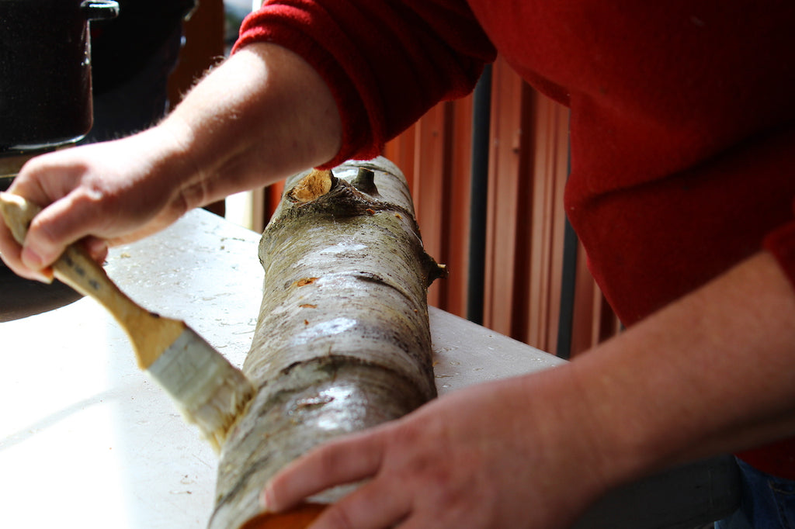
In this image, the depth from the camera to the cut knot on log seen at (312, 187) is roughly 33 inches.
